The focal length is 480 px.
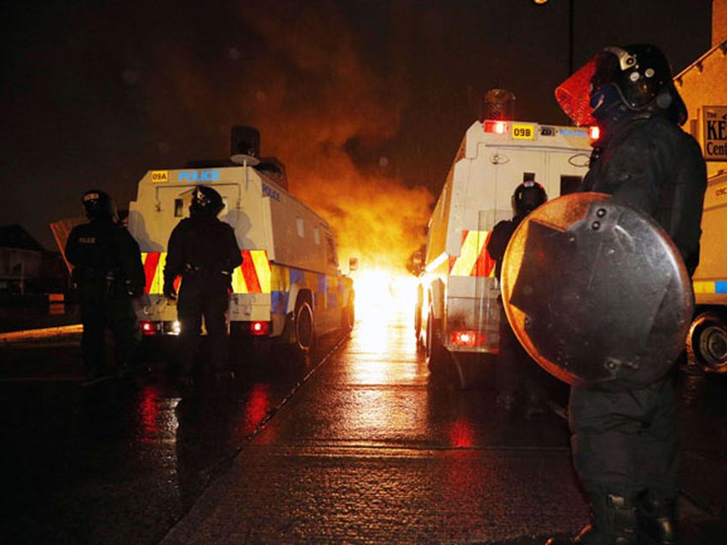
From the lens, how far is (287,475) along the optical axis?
2636mm

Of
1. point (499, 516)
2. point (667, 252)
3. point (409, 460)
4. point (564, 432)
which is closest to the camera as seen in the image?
point (667, 252)

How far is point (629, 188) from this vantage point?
1.62 m

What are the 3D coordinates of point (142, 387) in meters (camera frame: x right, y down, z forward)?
(-2.26, 1.18, 4.95)

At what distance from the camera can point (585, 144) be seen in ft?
14.7

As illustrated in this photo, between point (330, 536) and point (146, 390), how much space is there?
346 centimetres

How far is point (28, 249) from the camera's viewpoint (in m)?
43.7

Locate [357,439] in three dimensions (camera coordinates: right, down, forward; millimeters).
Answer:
(-40, 1134, 3255)

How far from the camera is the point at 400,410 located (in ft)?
13.2

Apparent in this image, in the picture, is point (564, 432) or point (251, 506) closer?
point (251, 506)

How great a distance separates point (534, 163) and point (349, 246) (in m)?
16.3

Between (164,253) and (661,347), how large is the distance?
5.64 metres

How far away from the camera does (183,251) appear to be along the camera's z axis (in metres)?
4.90

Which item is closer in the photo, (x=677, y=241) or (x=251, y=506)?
(x=677, y=241)

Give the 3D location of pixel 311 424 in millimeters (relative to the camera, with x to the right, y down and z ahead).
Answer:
(-389, 1142, 3614)

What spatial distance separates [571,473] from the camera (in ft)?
8.82

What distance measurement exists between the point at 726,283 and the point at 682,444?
3304 millimetres

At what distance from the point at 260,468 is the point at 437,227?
3.97 metres

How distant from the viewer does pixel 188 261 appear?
4.89m

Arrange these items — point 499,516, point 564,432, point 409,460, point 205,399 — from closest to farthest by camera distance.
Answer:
point 499,516 → point 409,460 → point 564,432 → point 205,399

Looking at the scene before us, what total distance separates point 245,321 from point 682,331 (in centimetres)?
480

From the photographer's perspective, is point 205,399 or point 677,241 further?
point 205,399

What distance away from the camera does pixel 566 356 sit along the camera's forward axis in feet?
5.32
